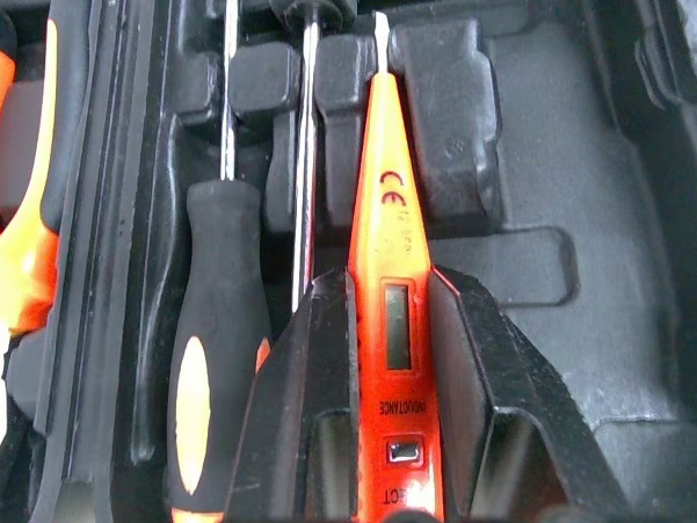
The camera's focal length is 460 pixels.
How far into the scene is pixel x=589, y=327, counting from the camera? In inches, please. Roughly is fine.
4 in
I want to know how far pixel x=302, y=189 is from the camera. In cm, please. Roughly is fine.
11 cm
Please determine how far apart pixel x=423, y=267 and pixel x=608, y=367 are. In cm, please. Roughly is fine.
5 cm
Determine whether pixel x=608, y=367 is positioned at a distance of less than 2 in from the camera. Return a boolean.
false
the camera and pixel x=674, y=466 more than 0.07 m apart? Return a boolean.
true
